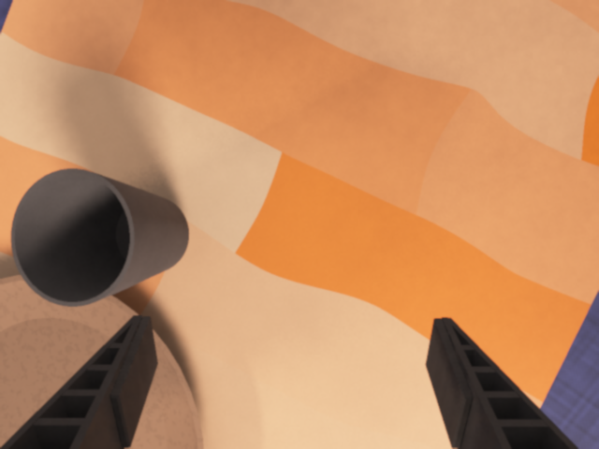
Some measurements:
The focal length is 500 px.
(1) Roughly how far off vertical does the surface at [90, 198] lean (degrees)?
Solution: 6
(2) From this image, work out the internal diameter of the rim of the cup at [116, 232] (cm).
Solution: 5.2
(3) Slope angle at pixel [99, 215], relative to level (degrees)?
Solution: 84
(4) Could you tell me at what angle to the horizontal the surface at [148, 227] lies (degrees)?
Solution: 84
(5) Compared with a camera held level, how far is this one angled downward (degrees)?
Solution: 79
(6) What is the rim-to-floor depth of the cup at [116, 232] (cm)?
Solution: 6.4
